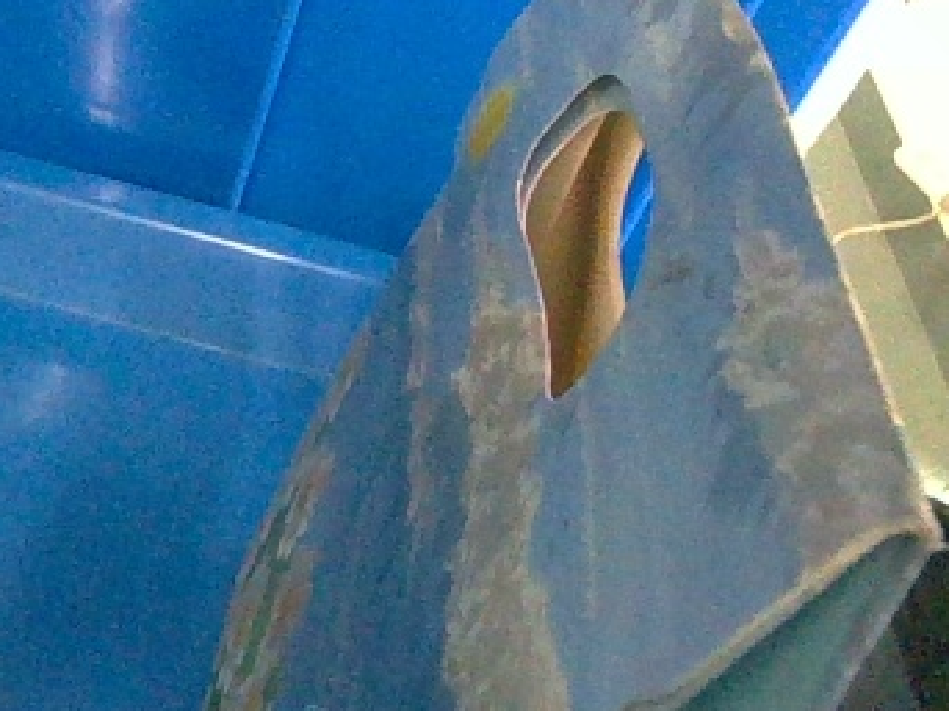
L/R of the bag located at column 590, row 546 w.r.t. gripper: right
